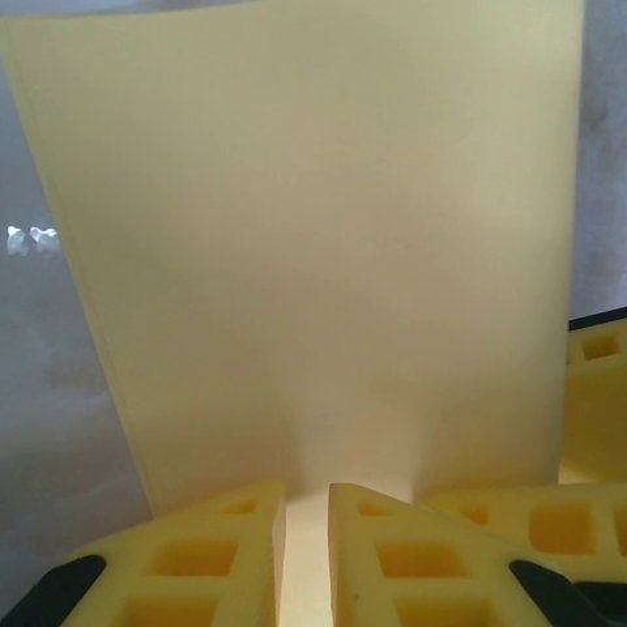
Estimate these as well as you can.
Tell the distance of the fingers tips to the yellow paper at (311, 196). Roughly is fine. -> Distance is 0.06 m.
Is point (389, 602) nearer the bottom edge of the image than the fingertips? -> Yes.
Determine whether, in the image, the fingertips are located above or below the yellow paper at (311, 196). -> The fingertips appear below the yellow paper at (311, 196) in the image.
